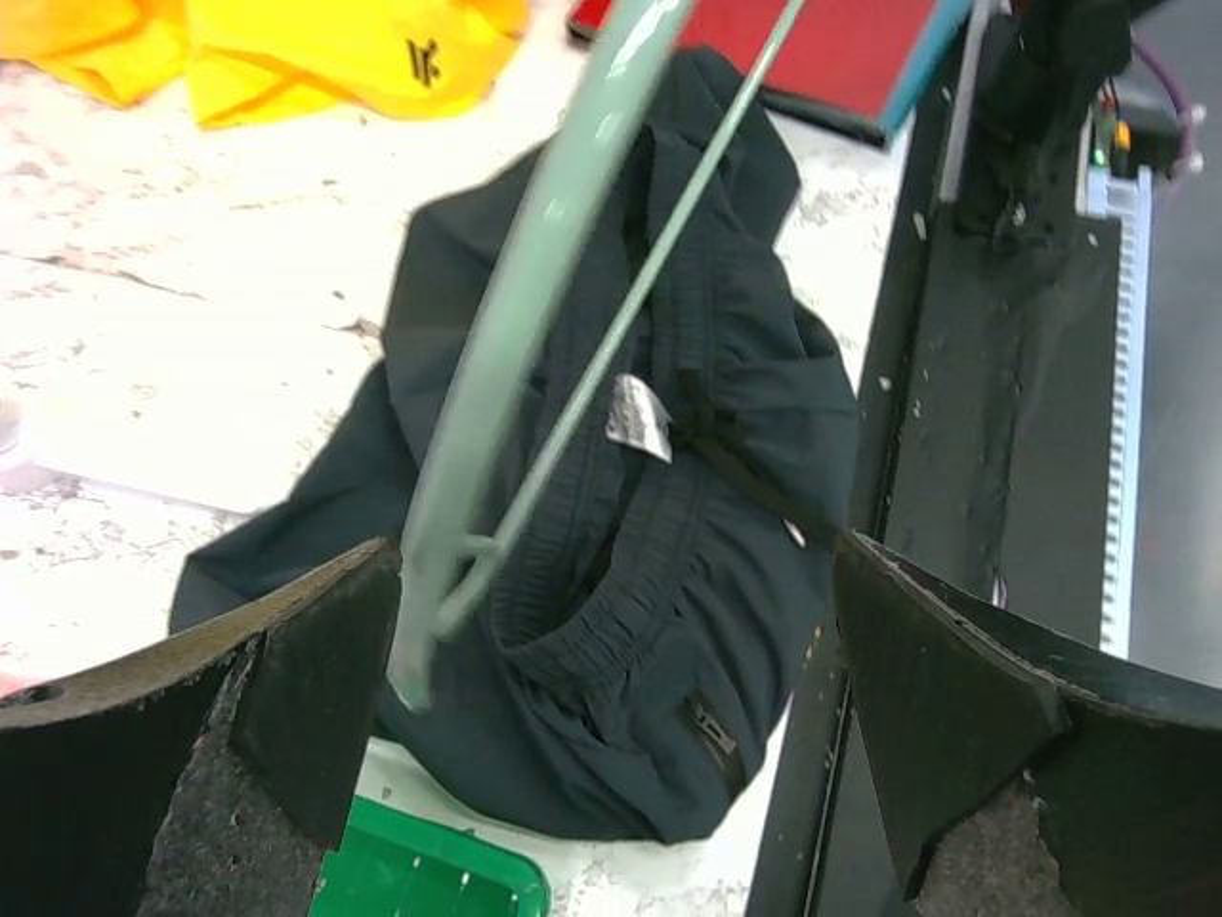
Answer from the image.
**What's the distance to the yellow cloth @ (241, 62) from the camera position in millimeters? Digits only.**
529

